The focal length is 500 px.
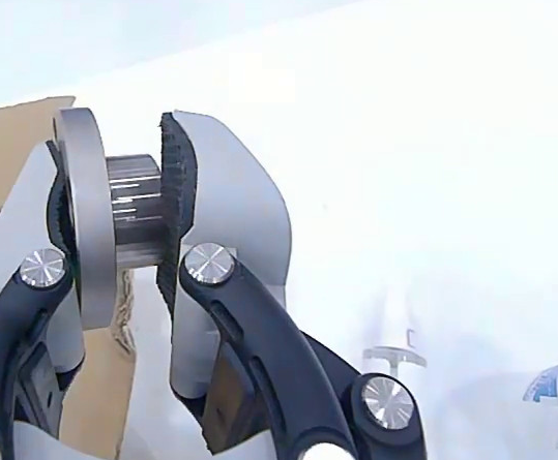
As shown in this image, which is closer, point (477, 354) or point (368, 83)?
point (477, 354)

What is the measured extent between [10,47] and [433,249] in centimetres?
204.3

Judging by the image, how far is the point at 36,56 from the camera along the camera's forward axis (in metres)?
1.763

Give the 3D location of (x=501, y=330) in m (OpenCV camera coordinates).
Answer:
(0.145, 0.066, 0.379)

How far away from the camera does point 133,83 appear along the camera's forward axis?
0.570 meters

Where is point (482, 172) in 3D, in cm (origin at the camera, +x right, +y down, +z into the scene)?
(15.6, -4.5, 42.2)

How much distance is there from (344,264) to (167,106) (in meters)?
0.267

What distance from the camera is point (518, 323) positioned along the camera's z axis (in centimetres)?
37.8

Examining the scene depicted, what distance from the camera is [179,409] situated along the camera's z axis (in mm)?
419

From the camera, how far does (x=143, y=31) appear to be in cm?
162.9

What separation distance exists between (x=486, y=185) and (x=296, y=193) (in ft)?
0.492

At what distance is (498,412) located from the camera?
36.2 centimetres

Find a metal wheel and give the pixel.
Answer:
[83,225]

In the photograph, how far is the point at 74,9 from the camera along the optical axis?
1.814 meters

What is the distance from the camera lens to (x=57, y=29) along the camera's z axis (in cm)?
178.9

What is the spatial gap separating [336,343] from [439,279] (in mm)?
88
